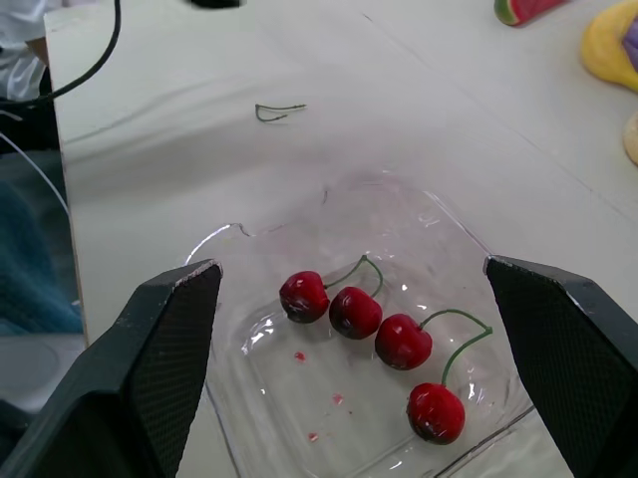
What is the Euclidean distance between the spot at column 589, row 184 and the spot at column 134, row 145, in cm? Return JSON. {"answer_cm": 40.5}
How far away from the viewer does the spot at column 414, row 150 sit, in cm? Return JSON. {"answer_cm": 34.6}
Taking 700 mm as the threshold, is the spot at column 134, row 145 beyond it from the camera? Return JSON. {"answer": false}
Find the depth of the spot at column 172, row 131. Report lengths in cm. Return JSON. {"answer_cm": 38.7}
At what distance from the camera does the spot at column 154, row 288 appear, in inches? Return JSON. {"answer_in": 2.9}
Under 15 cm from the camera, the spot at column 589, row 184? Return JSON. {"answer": false}
